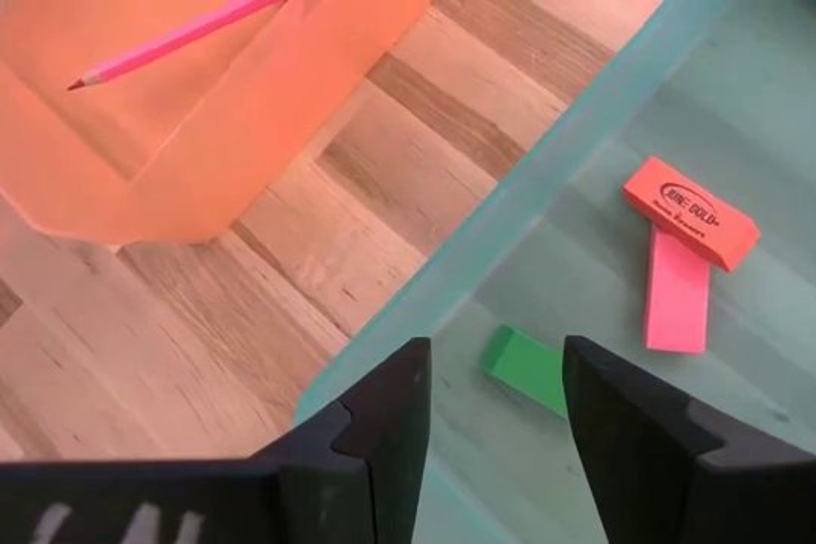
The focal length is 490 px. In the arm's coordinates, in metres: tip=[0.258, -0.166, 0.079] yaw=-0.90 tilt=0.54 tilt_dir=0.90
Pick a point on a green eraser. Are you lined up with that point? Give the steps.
Green eraser: pixel (519, 361)
Where the gripper would land: (512, 355)
Offset right in the picture ≈ 0.002 m
Offset up in the picture ≈ -0.003 m
Picture right, in the arm's axes = (cos(yaw), sin(yaw)) = (cos(-0.90), sin(-0.90)) = (0.622, -0.783)
Picture up, in the arm's axes = (-sin(yaw), cos(yaw)) = (0.783, 0.622)
Move = offset right · picture right + offset up · picture up = 0.002 · (0.622, -0.783) + (-0.003) · (0.783, 0.622) = (-0.001, -0.003) m
Target = tip + move = (0.258, -0.166) + (-0.001, -0.003) = (0.257, -0.169) m
Distance to move = √((-0.001)² + (-0.003)²) = 0.003 m
Lined up (within 0.02 m)? 0.003 < 0.02, so yes
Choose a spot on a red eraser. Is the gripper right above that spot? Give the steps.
Red eraser: pixel (694, 216)
Where the gripper would land: (512, 355)
Offset right in the picture ≈ 0.067 m
Offset up in the picture ≈ 0.051 m
Picture right, in the arm's axes = (cos(yaw), sin(yaw)) = (cos(-0.90), sin(-0.90)) = (0.622, -0.783)
Picture up, in the arm's axes = (-sin(yaw), cos(yaw)) = (0.783, 0.622)
Move = offset right · picture right + offset up · picture up = 0.067 · (0.622, -0.783) + 0.051 · (0.783, 0.622) = (0.082, -0.021) m
Target = tip + move = (0.258, -0.166) + (0.082, -0.021) = (0.340, -0.187) m
Distance to move = √(0.082² + (-0.021)²) = 0.085 m
Lined up (within 0.02 m)? 0.085 ≥ 0.02, so no
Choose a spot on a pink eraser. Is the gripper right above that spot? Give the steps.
Pink eraser: pixel (677, 301)
Where the gripper would land: (512, 355)
Offset right in the picture ≈ 0.062 m
Offset up in the picture ≈ 0.020 m
Picture right, in the arm's axes = (cos(yaw), sin(yaw)) = (cos(-0.90), sin(-0.90)) = (0.622, -0.783)
Picture up, in the arm's axes = (-sin(yaw), cos(yaw)) = (0.783, 0.622)
Move = offset right · picture right + offset up · picture up = 0.062 · (0.622, -0.783) + 0.020 · (0.783, 0.622) = (0.054, -0.036) m
Target = tip + move = (0.258, -0.166) + (0.054, -0.036) = (0.312, -0.202) m
Distance to move = √(0.054² + (-0.036)²) = 0.065 m
Lined up (within 0.02 m)? 0.065 ≥ 0.02, so no
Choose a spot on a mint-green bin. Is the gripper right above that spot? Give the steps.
Mint-green bin: pixel (754, 89)
Where the gripper would land: (512, 355)
Offset right in the picture ≈ 0.100 m
Offset up in the picture ≈ 0.106 m
Picture right, in the arm's axes = (cos(yaw), sin(yaw)) = (cos(-0.90), sin(-0.90)) = (0.622, -0.783)
Picture up, in the arm's axes = (-sin(yaw), cos(yaw)) = (0.783, 0.622)
Move = offset right · picture right + offset up · picture up = 0.100 · (0.622, -0.783) + 0.106 · (0.783, 0.622) = (0.145, -0.012) m
Target = tip + move = (0.258, -0.166) + (0.145, -0.012) = (0.403, -0.178) m
Distance to move = √(0.145² + (-0.012)²) = 0.145 m
Lined up (within 0.02 m)? 0.145 ≥ 0.02, so no
